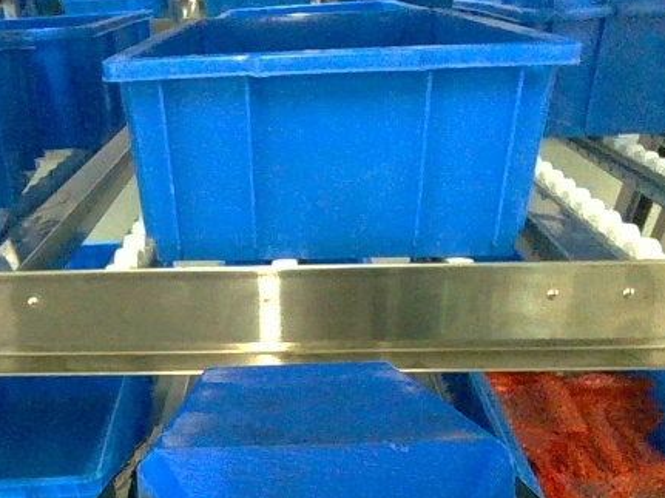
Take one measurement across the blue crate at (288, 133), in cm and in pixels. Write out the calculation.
Real span ≈ 31.3 cm
Endpoints: (133, 137), (540, 128)
Apparent span = sqrt((540 - 133)^2 + (137 - 128)^2) = 407 px
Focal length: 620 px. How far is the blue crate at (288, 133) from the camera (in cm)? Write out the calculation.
Depth = focal length * real span / apparent span = 620 * 31.3 / 407 = 47.7 cm
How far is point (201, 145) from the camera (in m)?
0.482
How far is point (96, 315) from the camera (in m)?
0.495
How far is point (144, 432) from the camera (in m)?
1.178
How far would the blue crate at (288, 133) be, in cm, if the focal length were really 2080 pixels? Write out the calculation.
Depth = focal length * real span / apparent span = 2080 * 31.3 / 407 = 160.0 cm
